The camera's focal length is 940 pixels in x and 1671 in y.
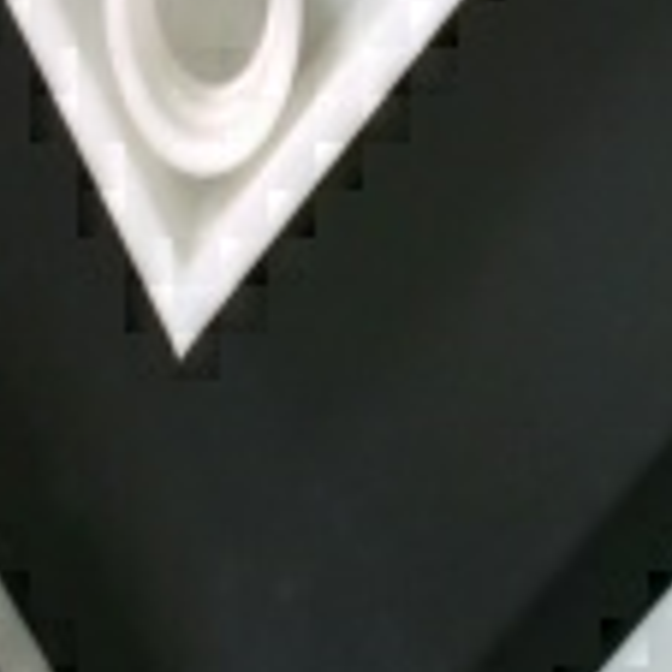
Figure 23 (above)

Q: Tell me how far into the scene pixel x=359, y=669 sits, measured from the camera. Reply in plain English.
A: Pixel x=359, y=669 lies at roughly 21.2 centimetres from the camera.
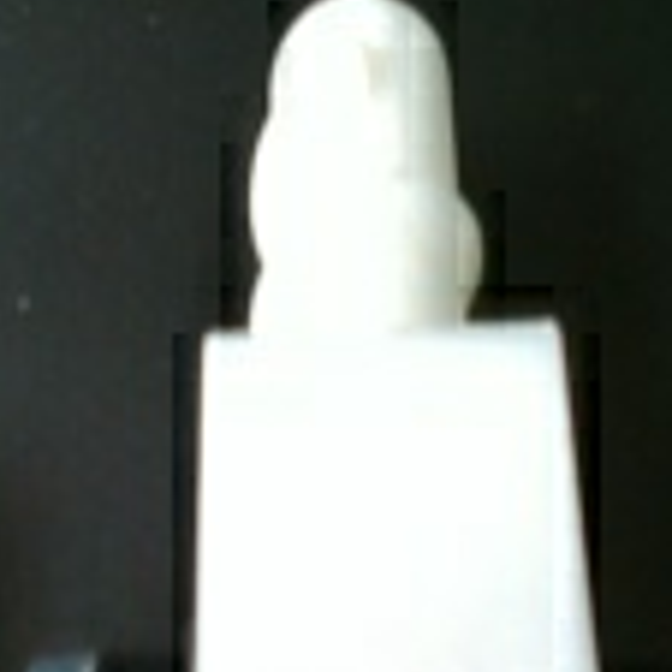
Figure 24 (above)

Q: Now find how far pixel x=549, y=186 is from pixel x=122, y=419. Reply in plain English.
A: The segment joining pixel x=122, y=419 and pixel x=549, y=186 has a length of 5.6 centimetres.
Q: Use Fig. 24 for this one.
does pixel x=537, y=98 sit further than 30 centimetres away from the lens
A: No.
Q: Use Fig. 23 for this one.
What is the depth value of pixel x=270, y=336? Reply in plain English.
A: The scene depth at pixel x=270, y=336 is 19.5 centimetres.
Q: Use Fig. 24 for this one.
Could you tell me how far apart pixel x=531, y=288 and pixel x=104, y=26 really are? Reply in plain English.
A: Pixel x=104, y=26 lies at a distance from pixel x=531, y=288 of about 6.0 centimetres.
